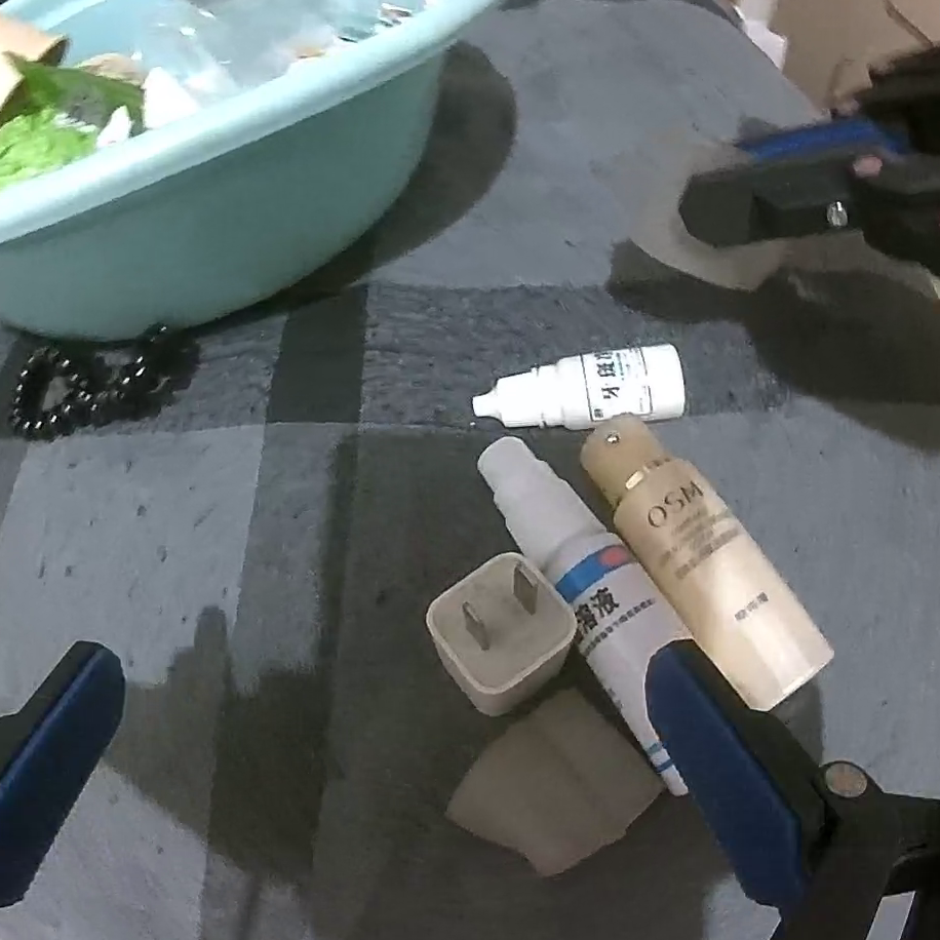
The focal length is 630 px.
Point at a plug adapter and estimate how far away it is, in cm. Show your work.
Location: (499, 632)
Edge pixels: (449, 674), (558, 591)
Span in pixels = sqrt((558 - 449)**2 + (674 - 591)**2) = 137 px
Physical span ~ 3.0 cm
Depth = focal length * physical span / span in pixels = 630 * 3.0 / 137 = 13.8 cm
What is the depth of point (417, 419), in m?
0.18
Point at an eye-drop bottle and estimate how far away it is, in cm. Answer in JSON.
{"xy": [582, 388], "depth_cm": 16.4}
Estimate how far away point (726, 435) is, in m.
0.16
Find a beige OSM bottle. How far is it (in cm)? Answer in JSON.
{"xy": [710, 565], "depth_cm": 12.7}
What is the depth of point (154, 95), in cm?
20.1
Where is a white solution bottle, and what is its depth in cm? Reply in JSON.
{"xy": [582, 577], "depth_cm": 13.7}
